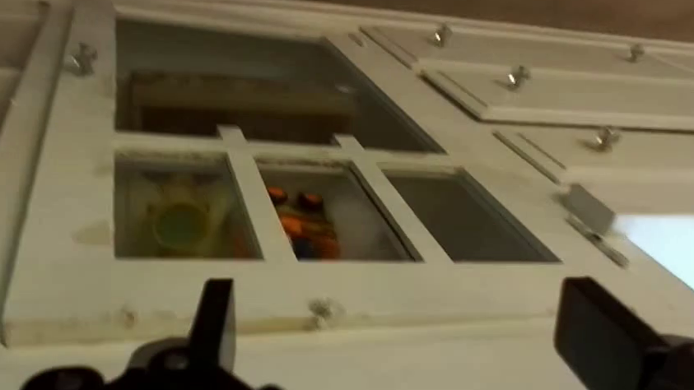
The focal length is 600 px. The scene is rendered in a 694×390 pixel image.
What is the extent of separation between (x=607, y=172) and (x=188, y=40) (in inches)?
28.38

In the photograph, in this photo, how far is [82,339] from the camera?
321 millimetres

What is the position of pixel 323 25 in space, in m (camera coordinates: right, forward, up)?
(-0.049, 1.223, 0.339)

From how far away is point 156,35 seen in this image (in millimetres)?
1044

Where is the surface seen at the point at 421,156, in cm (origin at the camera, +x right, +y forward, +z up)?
(7.8, 66.5, 4.1)

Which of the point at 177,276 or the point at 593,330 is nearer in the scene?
the point at 593,330

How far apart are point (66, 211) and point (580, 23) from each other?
53.56 inches

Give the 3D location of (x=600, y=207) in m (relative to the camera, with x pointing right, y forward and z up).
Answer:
(0.230, 0.580, -0.012)

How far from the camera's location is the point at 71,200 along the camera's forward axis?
1.435 feet

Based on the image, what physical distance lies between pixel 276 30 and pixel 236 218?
70.4 cm

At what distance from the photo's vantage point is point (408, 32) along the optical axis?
1240mm

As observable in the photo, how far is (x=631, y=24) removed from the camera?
1527 mm

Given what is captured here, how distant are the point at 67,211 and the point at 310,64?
2.524 ft

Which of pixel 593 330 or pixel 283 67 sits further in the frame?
pixel 283 67

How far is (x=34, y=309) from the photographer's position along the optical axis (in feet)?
1.06

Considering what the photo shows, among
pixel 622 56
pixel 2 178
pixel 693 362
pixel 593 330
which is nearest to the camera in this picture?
pixel 693 362

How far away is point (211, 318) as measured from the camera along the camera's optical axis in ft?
0.43

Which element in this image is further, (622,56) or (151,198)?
(622,56)

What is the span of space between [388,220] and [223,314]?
15.67 inches

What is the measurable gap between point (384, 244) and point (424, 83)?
492mm

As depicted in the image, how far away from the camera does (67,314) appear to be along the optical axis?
1.060 feet

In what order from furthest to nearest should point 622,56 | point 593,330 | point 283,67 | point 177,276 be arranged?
point 622,56, point 283,67, point 177,276, point 593,330

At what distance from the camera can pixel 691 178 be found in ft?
2.27
